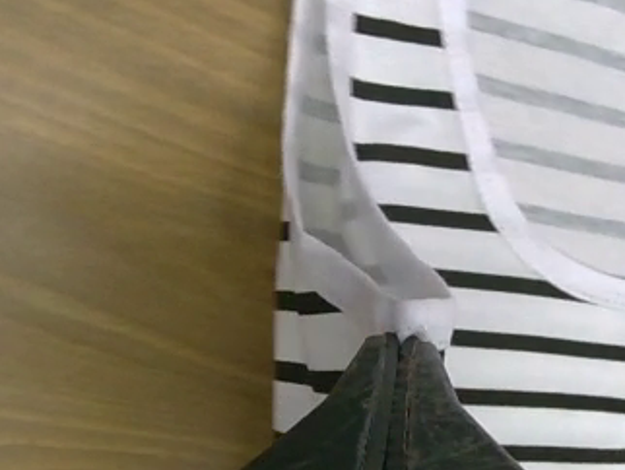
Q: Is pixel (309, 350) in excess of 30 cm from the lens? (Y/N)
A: N
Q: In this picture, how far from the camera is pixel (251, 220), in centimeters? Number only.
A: 22.2
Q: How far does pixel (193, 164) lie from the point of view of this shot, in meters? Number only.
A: 0.219
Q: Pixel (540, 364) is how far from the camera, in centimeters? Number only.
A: 24.2
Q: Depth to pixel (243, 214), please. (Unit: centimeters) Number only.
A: 22.2
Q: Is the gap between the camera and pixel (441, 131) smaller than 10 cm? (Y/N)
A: N
